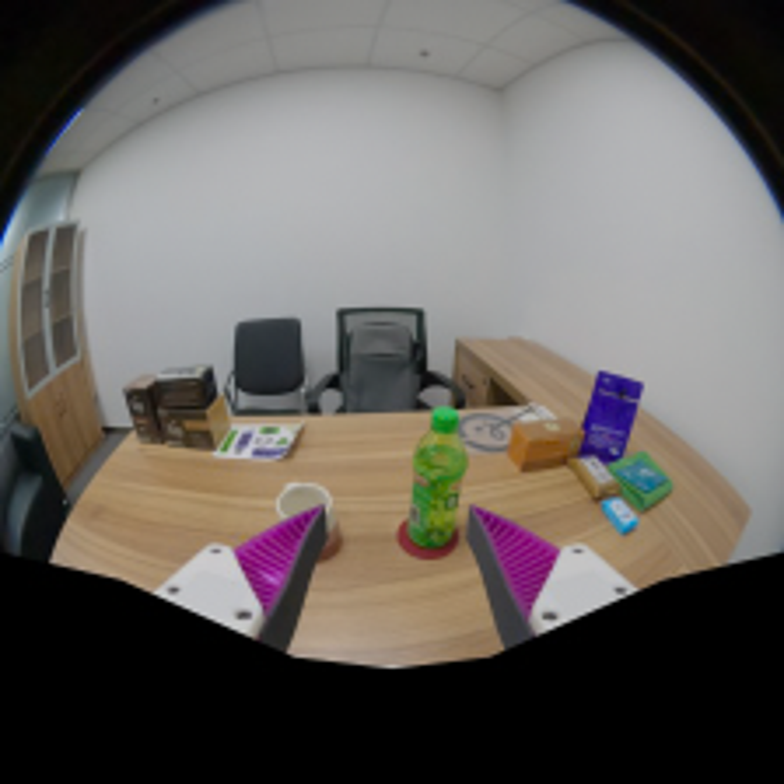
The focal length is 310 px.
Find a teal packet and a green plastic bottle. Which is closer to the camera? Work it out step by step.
Teal packet: pixel (642, 481), depth ~ 42.6 cm
Green plastic bottle: pixel (439, 481), depth ~ 33.3 cm
Depths: 33.3 < 42.6
Closer to the camera: green plastic bottle
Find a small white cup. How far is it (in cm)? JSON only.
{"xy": [302, 498], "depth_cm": 39.4}
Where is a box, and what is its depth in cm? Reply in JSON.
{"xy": [176, 411], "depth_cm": 52.2}
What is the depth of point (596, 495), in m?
0.432
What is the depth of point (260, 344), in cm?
142.4
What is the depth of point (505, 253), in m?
1.638
